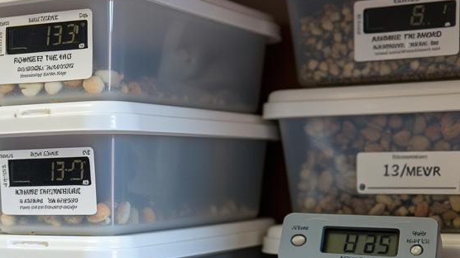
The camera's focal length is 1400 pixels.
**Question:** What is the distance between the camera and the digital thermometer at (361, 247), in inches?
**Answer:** 37.3 inches

